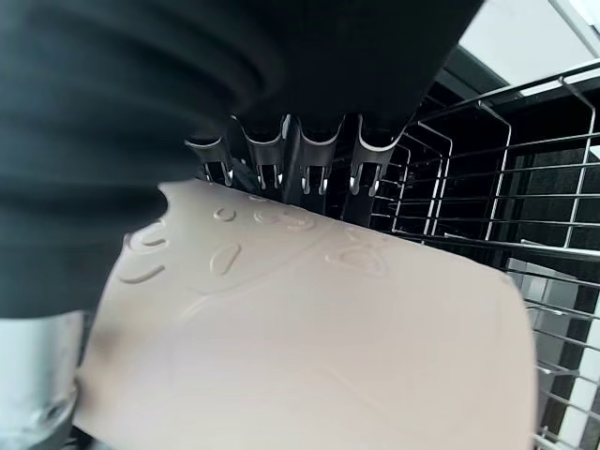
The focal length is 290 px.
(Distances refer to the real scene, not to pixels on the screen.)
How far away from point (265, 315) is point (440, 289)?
0.156ft

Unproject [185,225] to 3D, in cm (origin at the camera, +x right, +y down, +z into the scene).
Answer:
(-3.2, -0.5, 9.1)

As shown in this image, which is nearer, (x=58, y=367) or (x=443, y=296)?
(x=58, y=367)

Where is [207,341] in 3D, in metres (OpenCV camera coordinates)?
(-0.018, 0.023, 0.069)

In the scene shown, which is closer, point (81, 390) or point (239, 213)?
point (81, 390)

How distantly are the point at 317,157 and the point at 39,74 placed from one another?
93 mm

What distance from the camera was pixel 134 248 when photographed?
0.281ft

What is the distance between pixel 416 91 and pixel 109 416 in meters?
0.107

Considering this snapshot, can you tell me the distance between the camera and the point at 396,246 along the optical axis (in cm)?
8.9

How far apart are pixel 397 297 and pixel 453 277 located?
1.9 centimetres

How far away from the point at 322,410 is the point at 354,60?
0.077 metres

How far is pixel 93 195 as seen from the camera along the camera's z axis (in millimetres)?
49

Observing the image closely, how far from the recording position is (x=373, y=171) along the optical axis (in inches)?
4.74

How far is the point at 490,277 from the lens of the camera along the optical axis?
8.4cm

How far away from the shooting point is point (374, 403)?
0.212 ft

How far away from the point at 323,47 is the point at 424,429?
0.083 m

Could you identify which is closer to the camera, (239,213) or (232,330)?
(232,330)

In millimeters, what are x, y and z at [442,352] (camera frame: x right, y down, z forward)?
(37, 26, 70)

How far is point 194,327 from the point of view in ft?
0.232

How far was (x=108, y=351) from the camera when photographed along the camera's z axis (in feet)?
0.225

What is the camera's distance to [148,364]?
0.218ft
